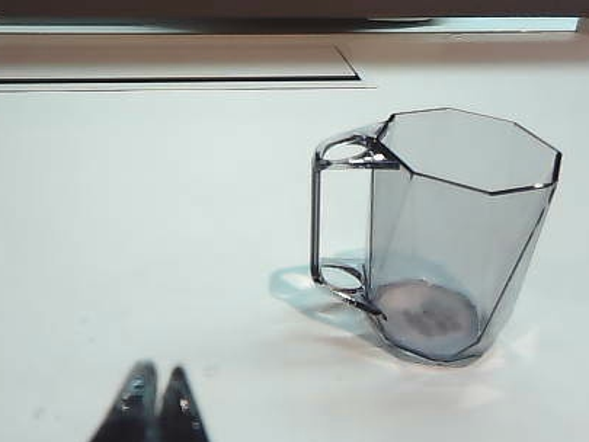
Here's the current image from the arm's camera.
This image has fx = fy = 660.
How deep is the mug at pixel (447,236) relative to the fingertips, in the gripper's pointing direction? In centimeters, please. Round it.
roughly 16 centimeters

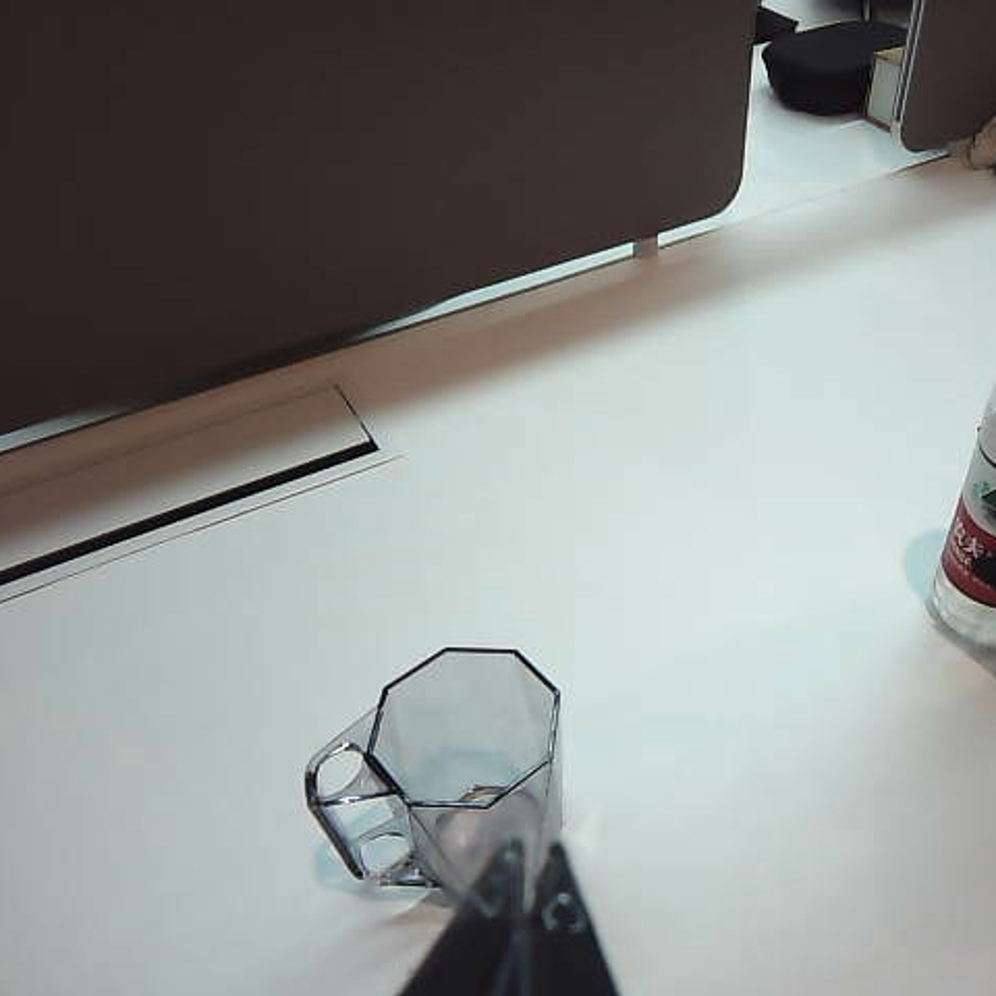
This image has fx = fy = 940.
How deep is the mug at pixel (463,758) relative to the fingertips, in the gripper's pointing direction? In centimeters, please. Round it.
roughly 28 centimeters

